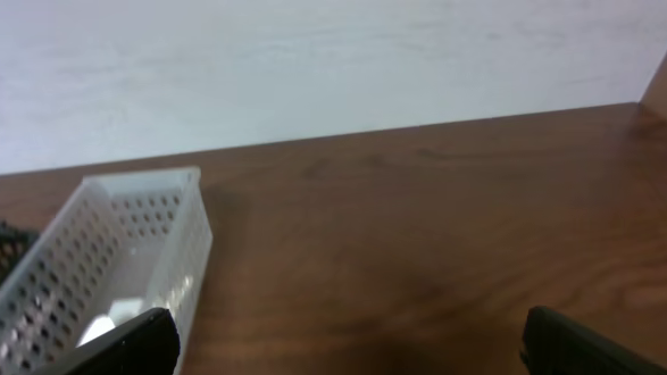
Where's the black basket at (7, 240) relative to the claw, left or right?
Left.
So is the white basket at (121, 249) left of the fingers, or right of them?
Hmm, left.
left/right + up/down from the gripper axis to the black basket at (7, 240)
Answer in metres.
Go 0.305 metres left and 0.096 metres down.
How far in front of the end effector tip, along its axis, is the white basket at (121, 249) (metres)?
Looks like 0.280 metres.
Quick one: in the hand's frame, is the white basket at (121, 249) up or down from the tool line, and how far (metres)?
Shift 0.148 metres down.
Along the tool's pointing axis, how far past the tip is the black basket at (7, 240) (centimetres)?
It's 21.2 centimetres.
